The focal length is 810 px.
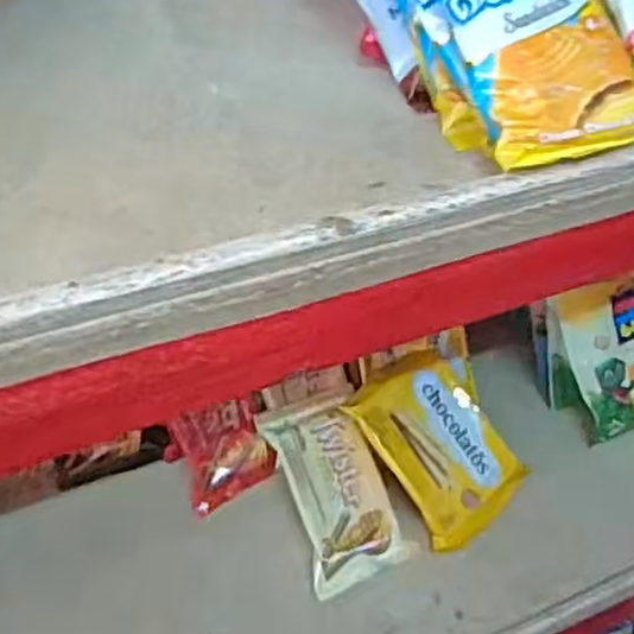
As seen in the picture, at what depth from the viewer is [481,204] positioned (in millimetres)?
268

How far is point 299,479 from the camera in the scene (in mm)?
620

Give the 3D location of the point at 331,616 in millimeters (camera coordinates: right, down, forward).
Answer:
(14, 204, 594)

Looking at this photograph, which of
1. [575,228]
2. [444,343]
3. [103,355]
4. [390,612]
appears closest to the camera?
[103,355]

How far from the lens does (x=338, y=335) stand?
0.289m

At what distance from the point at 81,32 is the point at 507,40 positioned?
207 millimetres

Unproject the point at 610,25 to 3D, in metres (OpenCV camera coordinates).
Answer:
(0.114, -0.113, 0.291)

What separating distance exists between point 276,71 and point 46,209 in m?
0.121

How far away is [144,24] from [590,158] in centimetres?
23.0

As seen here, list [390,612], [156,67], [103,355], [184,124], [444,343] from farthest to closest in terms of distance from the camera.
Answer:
[444,343], [390,612], [156,67], [184,124], [103,355]

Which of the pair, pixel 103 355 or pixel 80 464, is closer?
pixel 103 355

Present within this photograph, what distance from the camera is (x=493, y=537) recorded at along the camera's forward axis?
0.615 metres

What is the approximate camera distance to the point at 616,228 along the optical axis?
302 millimetres

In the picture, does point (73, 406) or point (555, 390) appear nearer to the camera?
point (73, 406)

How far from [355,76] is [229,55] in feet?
0.201

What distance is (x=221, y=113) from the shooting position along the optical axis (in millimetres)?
327

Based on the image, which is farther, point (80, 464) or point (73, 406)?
point (80, 464)

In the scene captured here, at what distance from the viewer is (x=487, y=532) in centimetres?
61.5

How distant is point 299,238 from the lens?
0.255 m

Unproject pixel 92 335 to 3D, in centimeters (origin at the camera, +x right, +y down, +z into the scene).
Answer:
(-6.4, 0.4, 24.9)

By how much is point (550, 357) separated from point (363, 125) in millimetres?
419

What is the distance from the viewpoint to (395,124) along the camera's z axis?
31.6 centimetres

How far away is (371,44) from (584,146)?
11.6 centimetres
